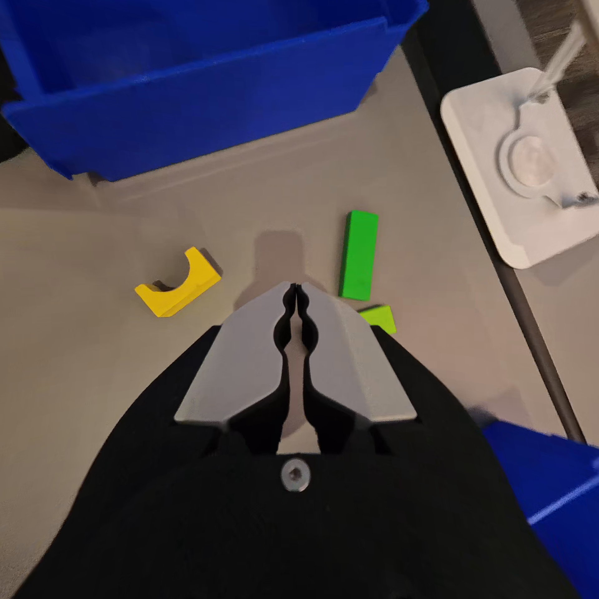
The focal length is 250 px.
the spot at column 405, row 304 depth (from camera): 0.274 m
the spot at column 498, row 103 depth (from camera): 0.304 m
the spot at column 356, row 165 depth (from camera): 0.276 m
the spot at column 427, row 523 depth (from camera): 0.044 m
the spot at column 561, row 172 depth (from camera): 0.308 m
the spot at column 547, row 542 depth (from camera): 0.277 m
